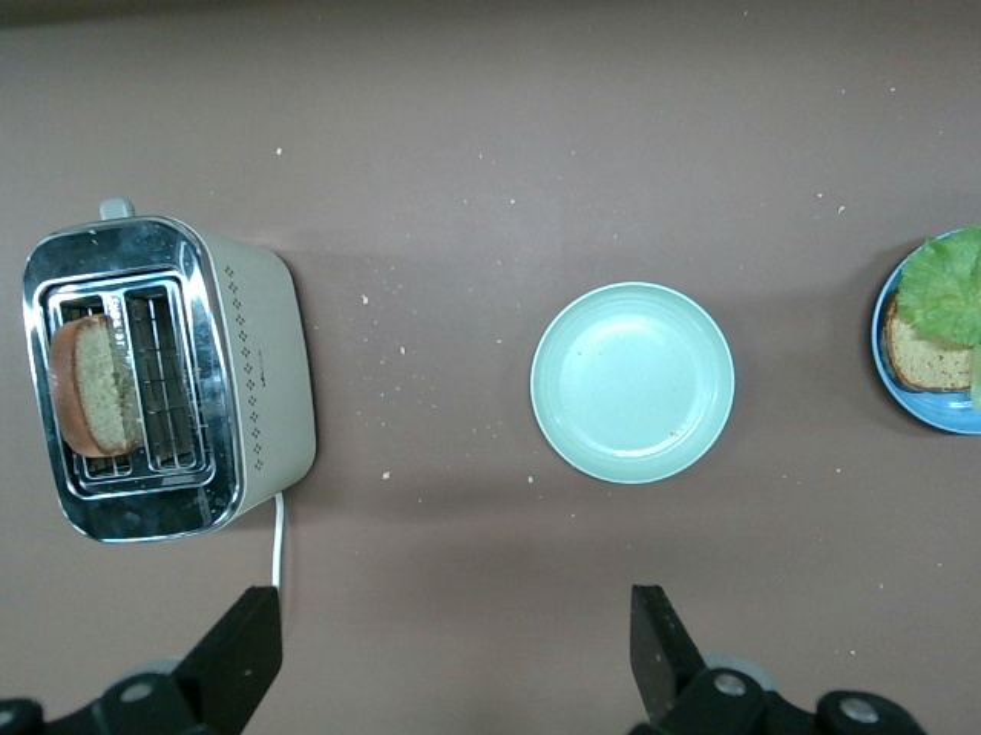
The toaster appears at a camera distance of 44.0 cm.
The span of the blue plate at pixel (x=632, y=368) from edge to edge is 19.8 cm.
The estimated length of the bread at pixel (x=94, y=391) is 9.8 cm.
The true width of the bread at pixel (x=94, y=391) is 5.5 cm.
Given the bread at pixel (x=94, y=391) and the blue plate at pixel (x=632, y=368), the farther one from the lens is the blue plate.
